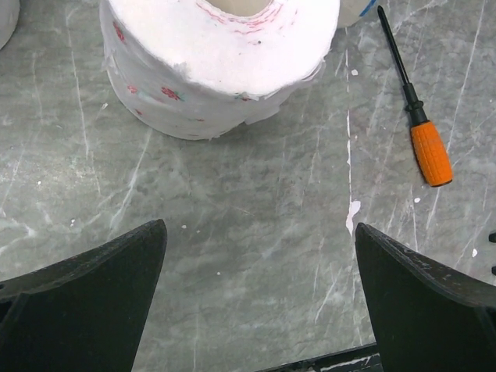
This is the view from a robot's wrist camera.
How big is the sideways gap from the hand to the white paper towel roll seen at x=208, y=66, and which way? Around 21 millimeters to the left.
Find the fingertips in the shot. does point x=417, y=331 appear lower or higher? In the shot, point x=417, y=331 appears lower than the fingertips.
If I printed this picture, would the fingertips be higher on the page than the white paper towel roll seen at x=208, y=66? No.
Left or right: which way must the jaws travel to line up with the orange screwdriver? For the orange screwdriver, it's right.
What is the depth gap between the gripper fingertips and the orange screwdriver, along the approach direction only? 148 millimeters or so.
